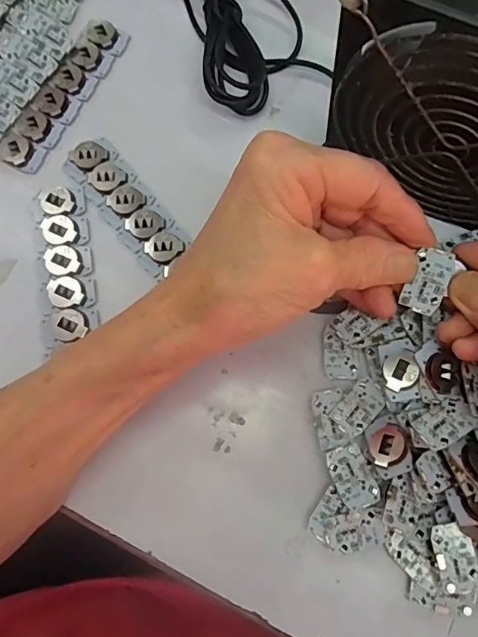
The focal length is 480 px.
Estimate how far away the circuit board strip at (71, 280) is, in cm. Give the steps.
Edge pixels: (64, 186), (71, 343)
Real size: about 8.4 cm
Apparent size = sqrt((71 - 64)^2 + (343 - 186)^2) = 157 px
Distance from the camera = focal length * real size / apparent size = 480 * 8.4 / 157 = 25.7 cm
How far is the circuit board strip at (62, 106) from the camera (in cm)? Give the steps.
Edge pixels: (113, 25), (11, 167)
Real size: about 10.3 cm
Apparent size = sqrt((113 - 11)^2 + (167 - 25)^2) = 175 px
Distance from the camera = focal length * real size / apparent size = 480 * 10.3 / 175 = 28.3 cm
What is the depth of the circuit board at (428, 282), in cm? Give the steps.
Edge pixels: (443, 250), (416, 313)
Real size: about 3.1 cm
Apparent size = sqrt((443 - 416)^2 + (313 - 250)^2) = 69 px
Distance from the camera = focal length * real size / apparent size = 480 * 3.1 / 69 = 21.6 cm
